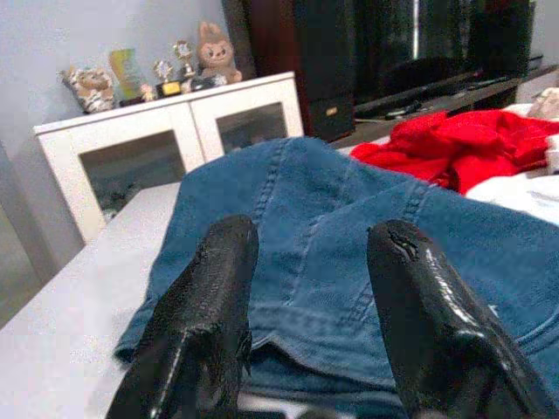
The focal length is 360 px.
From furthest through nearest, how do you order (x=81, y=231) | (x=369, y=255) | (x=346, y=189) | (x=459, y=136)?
(x=81, y=231), (x=459, y=136), (x=346, y=189), (x=369, y=255)

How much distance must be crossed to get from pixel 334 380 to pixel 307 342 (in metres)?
0.022

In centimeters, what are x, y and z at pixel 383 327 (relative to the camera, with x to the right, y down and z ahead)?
(2.5, 3.0, 8.8)

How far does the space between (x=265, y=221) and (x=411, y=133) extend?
25.7 centimetres

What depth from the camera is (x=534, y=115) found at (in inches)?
21.07

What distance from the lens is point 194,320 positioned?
6.0 cm

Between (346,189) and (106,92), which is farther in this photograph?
(106,92)

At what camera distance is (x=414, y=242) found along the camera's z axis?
0.078m

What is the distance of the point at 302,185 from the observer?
0.915ft

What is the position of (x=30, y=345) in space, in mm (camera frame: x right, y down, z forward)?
(-207, 114, 290)

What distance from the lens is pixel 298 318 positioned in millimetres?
200

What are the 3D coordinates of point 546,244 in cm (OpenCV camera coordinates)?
(15.7, 2.2, 20.8)

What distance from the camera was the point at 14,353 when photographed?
28.4 cm

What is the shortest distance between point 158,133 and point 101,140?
0.137 meters

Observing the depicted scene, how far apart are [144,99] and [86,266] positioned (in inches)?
31.53

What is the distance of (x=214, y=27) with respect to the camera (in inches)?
49.02

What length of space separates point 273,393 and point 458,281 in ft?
0.503

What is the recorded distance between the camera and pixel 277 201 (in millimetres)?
278

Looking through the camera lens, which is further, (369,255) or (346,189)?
(346,189)

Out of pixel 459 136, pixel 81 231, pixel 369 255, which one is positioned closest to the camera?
pixel 369 255

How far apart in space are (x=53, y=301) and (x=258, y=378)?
27.1 cm

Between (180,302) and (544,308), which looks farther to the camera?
(544,308)

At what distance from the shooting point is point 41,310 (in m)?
0.346
